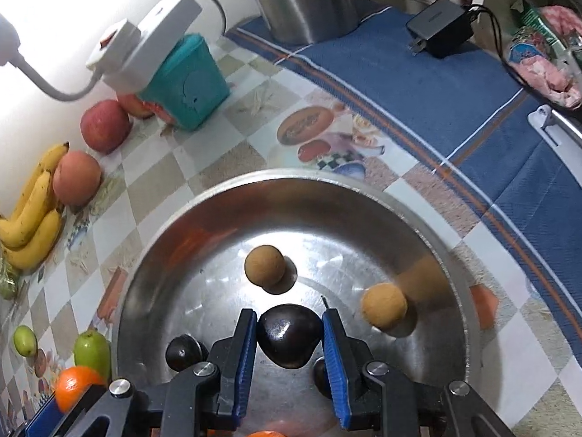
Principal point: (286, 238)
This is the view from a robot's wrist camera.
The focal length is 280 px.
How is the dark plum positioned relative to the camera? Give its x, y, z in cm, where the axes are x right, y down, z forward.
(0.2, 3.6, 10.8)
